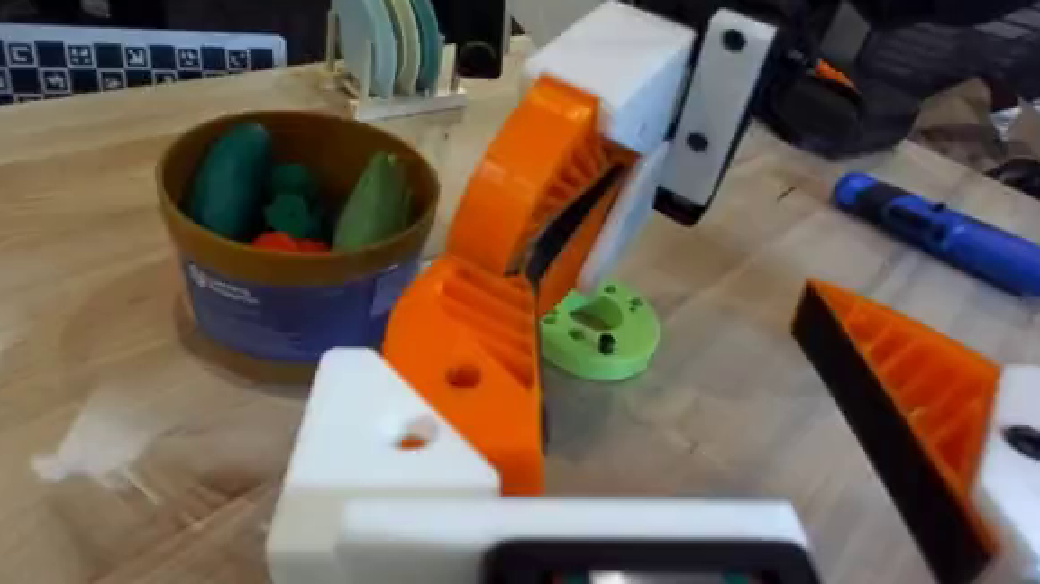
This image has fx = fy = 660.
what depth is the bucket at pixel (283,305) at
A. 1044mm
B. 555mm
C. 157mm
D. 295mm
D
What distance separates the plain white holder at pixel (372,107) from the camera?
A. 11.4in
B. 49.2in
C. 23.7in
C
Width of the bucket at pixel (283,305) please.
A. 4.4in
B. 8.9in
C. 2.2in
A
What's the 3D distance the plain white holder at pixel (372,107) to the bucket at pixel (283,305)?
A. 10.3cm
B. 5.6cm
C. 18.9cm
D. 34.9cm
D
